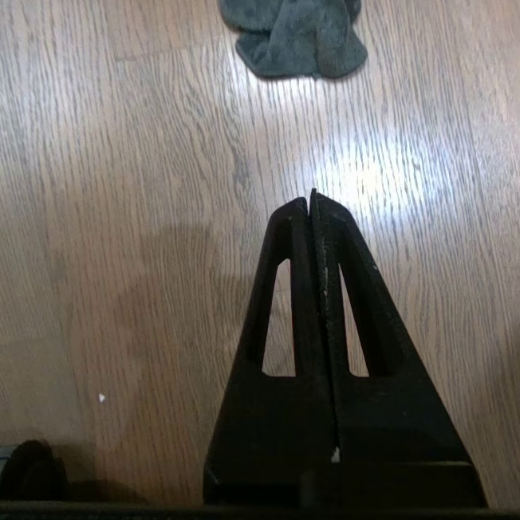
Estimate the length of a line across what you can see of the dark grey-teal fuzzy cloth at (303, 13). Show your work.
Actual size ~ 14.8 cm
Opposite edges: (226, 21), (360, 8)
Apparent size = sqrt((360 - 226)**2 + (21 - 8)**2) = 135 px
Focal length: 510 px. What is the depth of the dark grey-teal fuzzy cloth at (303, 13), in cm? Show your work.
Depth = focal length * actual size / apparent size = 510 * 14.8 / 135 = 55.9 cm
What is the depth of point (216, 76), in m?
0.58
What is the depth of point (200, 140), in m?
0.58
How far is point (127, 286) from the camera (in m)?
0.59
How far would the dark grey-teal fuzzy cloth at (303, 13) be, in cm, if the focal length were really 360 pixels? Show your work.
Depth = focal length * actual size / apparent size = 360 * 14.8 / 135 = 39.5 cm
